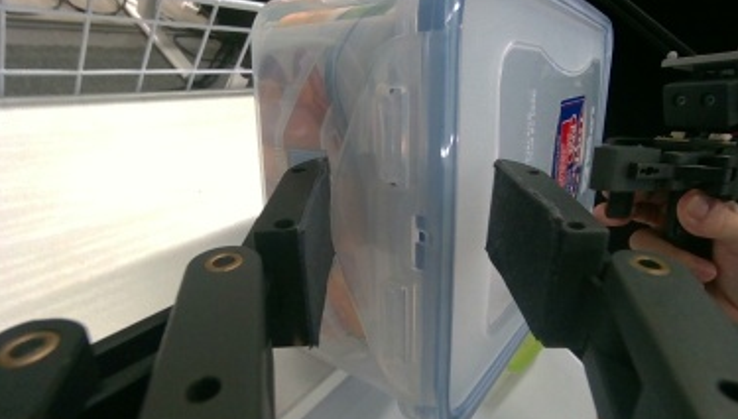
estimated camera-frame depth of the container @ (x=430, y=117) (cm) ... 10.3
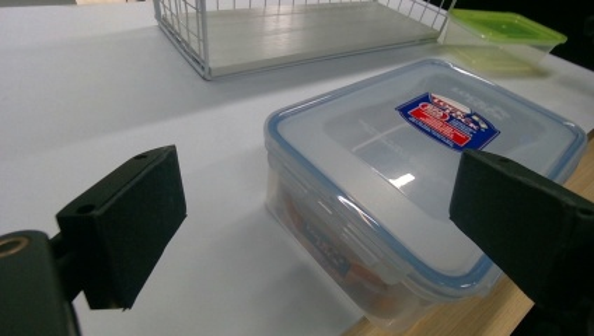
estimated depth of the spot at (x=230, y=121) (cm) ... 26.7
